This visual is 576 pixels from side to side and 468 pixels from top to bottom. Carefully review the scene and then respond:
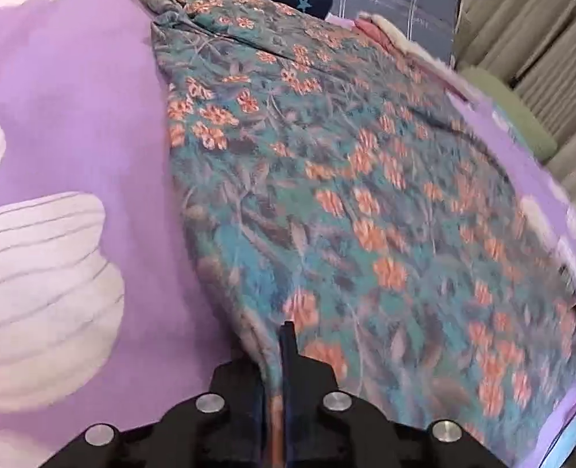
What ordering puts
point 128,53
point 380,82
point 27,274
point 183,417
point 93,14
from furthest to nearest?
point 380,82 → point 93,14 → point 128,53 → point 27,274 → point 183,417

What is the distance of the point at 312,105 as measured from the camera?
0.247 m

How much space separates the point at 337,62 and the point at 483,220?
0.697 ft

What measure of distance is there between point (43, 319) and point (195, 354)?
52 mm

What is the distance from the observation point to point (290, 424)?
0.069 m

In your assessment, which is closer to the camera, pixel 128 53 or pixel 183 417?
pixel 183 417

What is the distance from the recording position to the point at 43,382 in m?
0.080

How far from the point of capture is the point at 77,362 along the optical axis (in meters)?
0.089

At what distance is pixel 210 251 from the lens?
129mm

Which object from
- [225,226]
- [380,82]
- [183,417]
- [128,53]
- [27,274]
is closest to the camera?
[183,417]

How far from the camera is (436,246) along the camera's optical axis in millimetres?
207

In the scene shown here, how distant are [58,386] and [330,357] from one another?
3.75 inches

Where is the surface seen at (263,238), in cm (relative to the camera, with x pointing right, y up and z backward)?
(-1.0, -0.2, -14.5)

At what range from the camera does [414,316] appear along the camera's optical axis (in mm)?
160

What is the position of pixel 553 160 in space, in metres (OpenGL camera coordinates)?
(1.119, 0.316, -1.157)

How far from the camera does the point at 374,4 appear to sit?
1.064 metres

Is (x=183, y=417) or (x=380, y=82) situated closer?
(x=183, y=417)

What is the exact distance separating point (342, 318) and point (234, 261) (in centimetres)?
4.9

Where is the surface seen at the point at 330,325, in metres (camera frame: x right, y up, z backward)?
(0.017, -0.036, -0.135)

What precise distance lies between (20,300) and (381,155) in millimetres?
236

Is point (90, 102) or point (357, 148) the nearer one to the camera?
point (90, 102)

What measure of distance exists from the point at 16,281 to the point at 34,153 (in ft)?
0.225

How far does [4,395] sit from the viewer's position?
71 millimetres
